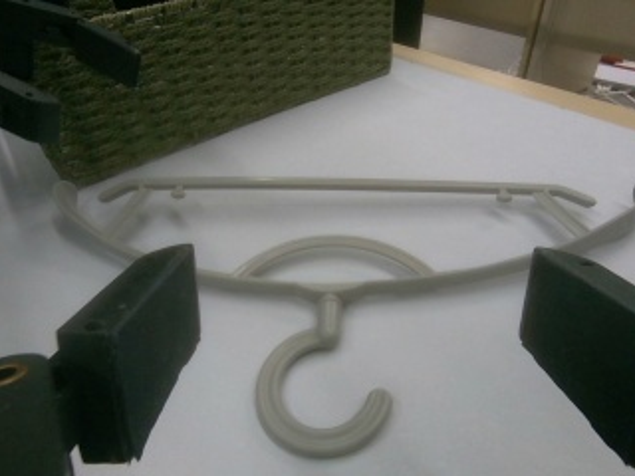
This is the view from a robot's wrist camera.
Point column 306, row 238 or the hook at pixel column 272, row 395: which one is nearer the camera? the hook at pixel column 272, row 395
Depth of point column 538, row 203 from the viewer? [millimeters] 308 mm
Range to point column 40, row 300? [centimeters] 26.3 cm
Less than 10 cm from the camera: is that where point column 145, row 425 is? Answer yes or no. yes
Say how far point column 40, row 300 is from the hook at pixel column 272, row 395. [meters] 0.165 m
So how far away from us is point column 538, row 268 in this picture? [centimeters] 9.4 cm
